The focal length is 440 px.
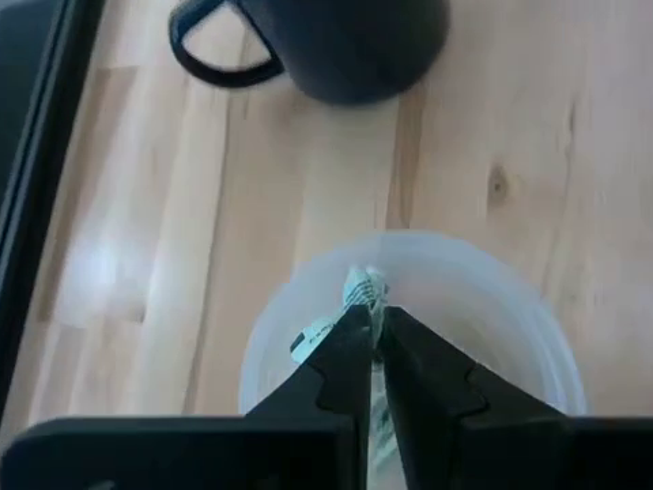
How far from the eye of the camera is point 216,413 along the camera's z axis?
0.706 feet

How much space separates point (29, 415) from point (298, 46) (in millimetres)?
260

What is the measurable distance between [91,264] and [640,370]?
0.282 m

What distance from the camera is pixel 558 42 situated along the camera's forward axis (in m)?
0.189

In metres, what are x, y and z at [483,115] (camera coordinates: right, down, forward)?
(0.070, -0.058, 0.195)

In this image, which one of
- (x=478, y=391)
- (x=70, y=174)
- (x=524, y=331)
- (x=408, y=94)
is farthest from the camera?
(x=70, y=174)

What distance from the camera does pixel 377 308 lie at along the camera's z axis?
0.106 metres

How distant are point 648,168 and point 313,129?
0.485 feet

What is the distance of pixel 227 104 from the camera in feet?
0.836

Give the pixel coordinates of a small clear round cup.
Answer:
(512, 294)

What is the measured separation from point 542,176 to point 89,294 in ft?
0.830

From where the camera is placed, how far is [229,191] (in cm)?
24.1

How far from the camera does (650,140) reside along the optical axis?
0.167m

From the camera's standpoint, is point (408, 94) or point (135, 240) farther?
point (135, 240)

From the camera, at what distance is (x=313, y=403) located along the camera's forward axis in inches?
2.43

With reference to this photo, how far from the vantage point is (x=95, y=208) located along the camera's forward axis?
279mm

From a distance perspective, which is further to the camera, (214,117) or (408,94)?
(214,117)

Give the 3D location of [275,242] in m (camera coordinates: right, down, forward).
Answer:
(-0.026, -0.001, 0.222)
